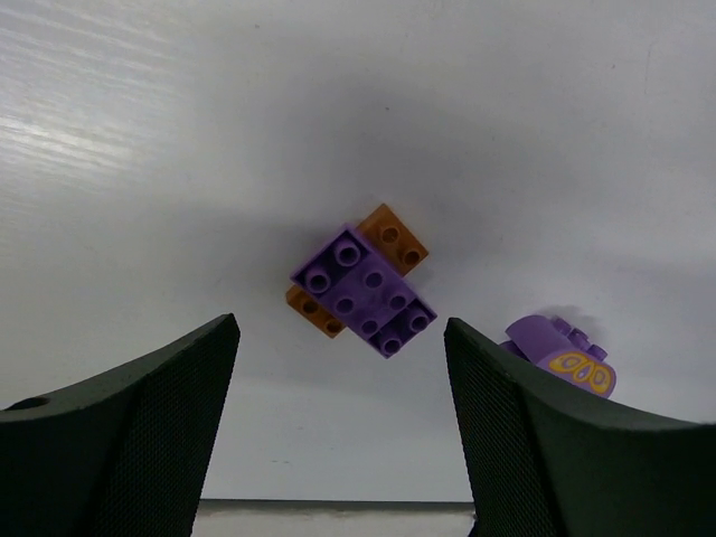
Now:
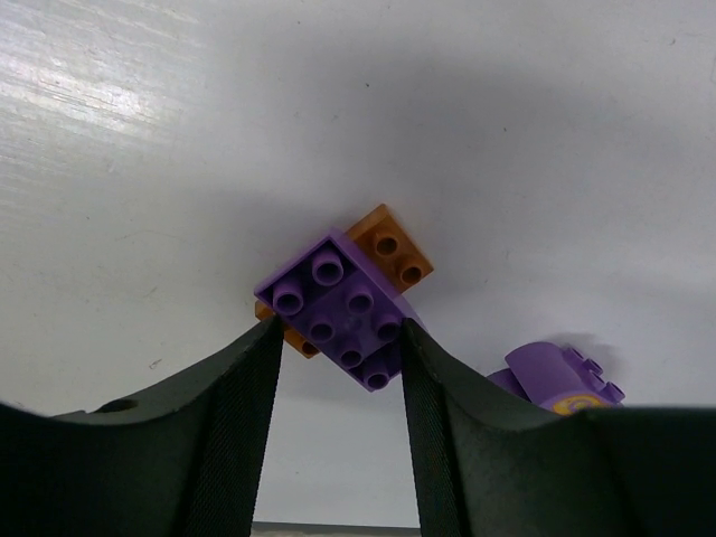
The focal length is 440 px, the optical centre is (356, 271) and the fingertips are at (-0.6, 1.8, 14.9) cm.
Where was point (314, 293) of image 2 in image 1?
[336, 274]
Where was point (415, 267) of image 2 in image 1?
[414, 252]
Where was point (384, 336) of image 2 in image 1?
[395, 306]
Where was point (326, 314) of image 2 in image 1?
[347, 291]
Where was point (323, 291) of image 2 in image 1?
[345, 272]
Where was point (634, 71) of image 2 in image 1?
[587, 89]
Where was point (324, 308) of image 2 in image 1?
[346, 286]
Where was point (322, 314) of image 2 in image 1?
[345, 291]
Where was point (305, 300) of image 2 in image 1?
[331, 280]
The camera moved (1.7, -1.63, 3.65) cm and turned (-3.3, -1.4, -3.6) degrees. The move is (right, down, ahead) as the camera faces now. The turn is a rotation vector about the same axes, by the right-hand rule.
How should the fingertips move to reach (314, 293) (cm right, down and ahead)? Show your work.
Same point in image 1: (336, 274)
Lens distortion: small
With the camera's turn undone = (336, 274) rotated by (3.3, 1.4, 3.6) degrees = (347, 248)
Disparity in y = 248 - 293 = -45 px
Pixels from centre = 248 - 271 = -23 px
Depth = (focal length × move down - pixels from centre × move ahead) / disparity = (440 × (-1.63) - (-23) × 3.65) / (-45) = (-717.2 - (-83.95)) / (-45) = -633.25 / (-45) = 14.1 cm
Right of the camera = (x - centre x) × depth / focal length = (314 - 356) × 14.1 / 440 = -1.3 cm
Down from the camera = (y - centre y) × depth / focal length = (293 - 271) × 14.1 / 440 = 0.7 cm
Offset = (right, down, depth) - fingertips = (-1.3, 0.7, 14.1) - (-0.6, 1.8, 14.9) = (-0.7, -1.1, -0.8) cm
Between the fingers? maybe
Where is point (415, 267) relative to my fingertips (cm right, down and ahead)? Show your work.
Same point in image 1: (414, 252)
Lens distortion: small
With the camera's turn undone = (414, 252) rotated by (3.3, 1.4, 3.6) degrees = (427, 230)
Disparity in y = 230 - 267 = -37 px
Pixels from centre = 230 - 271 = -41 px
Depth = (focal length × move down - pixels from centre × move ahead) / disparity = (440 × (-1.63) - (-41) × 3.65) / (-37) = (-717.2 - (-149.65)) / (-37) = -567.55 / (-37) = 15.3 cm
Right of the camera = (x - centre x) × depth / focal length = (415 - 356) × 15.3 / 440 = 2.1 cm
Down from the camera = (y - centre y) × depth / focal length = (267 - 271) × 15.3 / 440 = -0.1 cm
Offset = (right, down, depth) - fingertips = (2.1, -0.1, 15.3) - (-0.6, 1.8, 14.9) = (2.7, -1.9, 0.4) cm
Between the fingers? no
